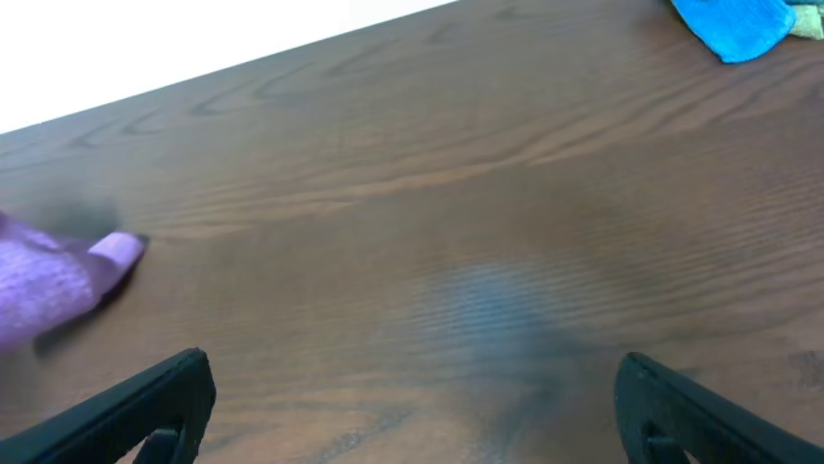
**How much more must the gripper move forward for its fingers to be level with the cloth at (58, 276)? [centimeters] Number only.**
20.1

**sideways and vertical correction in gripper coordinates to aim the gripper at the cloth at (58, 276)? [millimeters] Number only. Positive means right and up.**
[-271, -94]

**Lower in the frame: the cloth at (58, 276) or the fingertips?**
the fingertips

